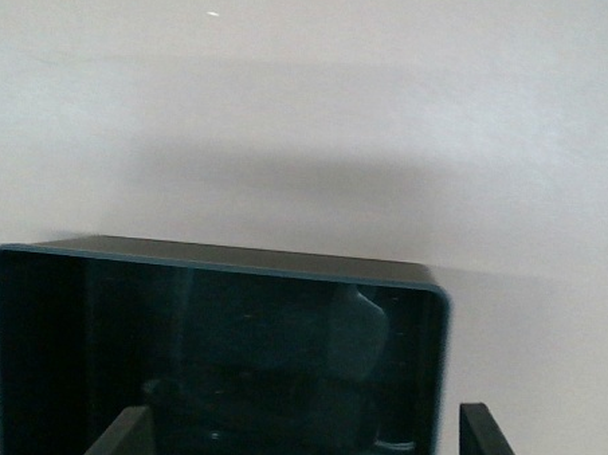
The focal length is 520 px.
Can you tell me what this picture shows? A dark, glossy, open rectangular container sits on a pale surface, with the tips of two dark gripper fingers at the bottom edge.
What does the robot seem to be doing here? Possibly reaching toward a container
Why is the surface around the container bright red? It isn't red; the surface is a pale greyish white.
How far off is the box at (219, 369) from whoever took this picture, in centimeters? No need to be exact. 46 centimetres
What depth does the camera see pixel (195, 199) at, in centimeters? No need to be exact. 45 centimetres
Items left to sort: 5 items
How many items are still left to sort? There are 5 items left to sort.
